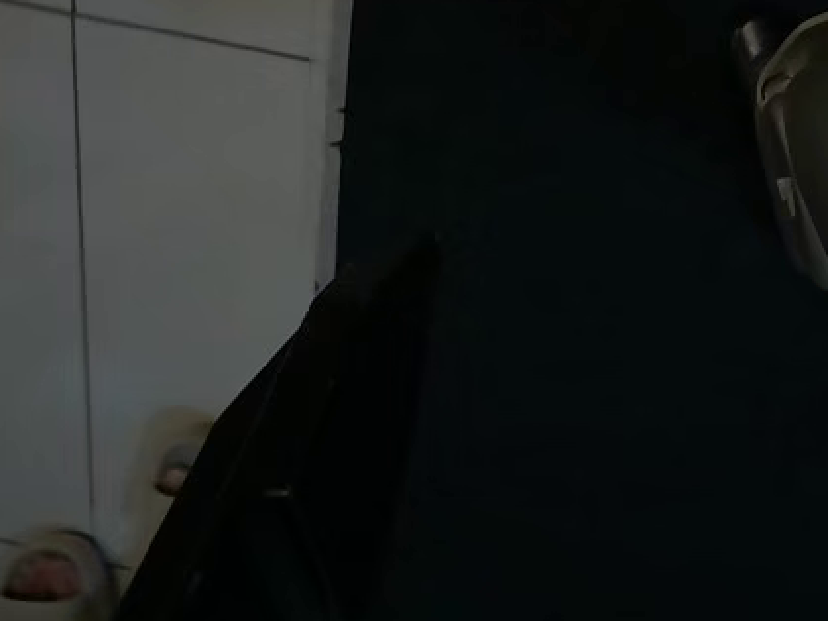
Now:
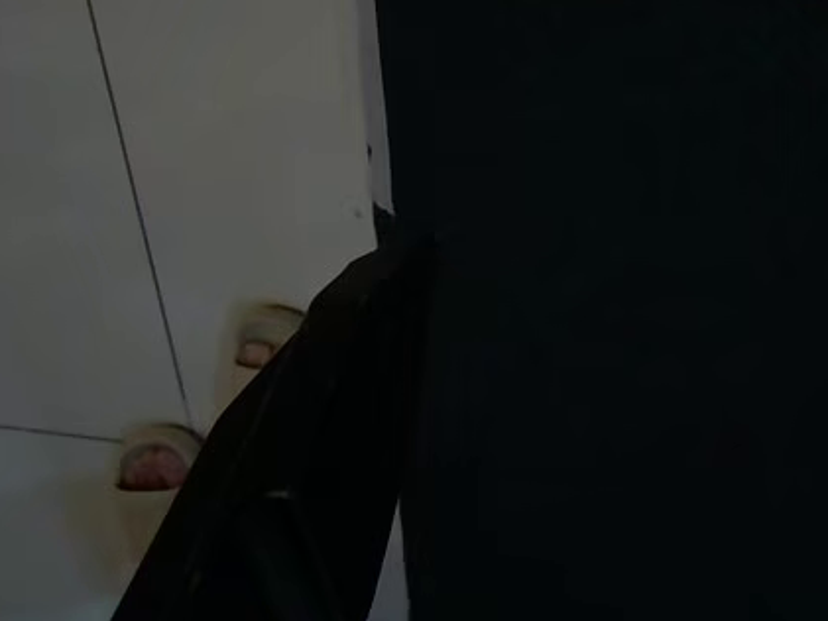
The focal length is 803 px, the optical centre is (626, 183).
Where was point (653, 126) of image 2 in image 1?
[579, 298]
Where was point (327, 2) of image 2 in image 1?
[297, 152]
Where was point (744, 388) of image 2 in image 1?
[641, 552]
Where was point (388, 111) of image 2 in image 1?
[338, 255]
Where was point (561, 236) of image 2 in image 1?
[483, 388]
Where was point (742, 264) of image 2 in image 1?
[649, 433]
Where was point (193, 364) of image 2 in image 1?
[109, 472]
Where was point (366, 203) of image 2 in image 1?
hidden
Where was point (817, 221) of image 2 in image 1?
[720, 400]
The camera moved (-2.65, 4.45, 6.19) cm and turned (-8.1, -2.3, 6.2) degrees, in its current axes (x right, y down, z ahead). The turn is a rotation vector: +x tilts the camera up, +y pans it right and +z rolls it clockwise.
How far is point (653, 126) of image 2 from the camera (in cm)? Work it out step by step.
Same point in image 1: (579, 298)
Lens distortion: small
Without the rotation = (579, 298) rotated by (8.1, 2.3, -6.2) degrees = (618, 186)
Parallax in y = 186 - 126 = 60 px
Pixels from centre = 186 - 183 = 3 px
Depth = (focal length × move down - pixels from centre × move ahead) / parallax = (803 × 4.45 - 3 × 6.19) / 60 = (3573.35 - 18.57) / 60 = 3554.78 / 60 = 59.2 cm
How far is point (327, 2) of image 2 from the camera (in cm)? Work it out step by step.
Same point in image 1: (297, 152)
Lens distortion: small
Without the rotation = (297, 152) rotated by (8.1, 2.3, -6.2) degrees = (323, 73)
Parallax in y = 73 - 2 = 71 px
Pixels from centre = 73 - 183 = -110 px
Depth = (focal length × move down - pixels from centre × move ahead) / parallax = (803 × 4.45 - (-110) × 6.19) / 71 = (3573.35 - (-680.9)) / 71 = 4254.25 / 71 = 59.9 cm
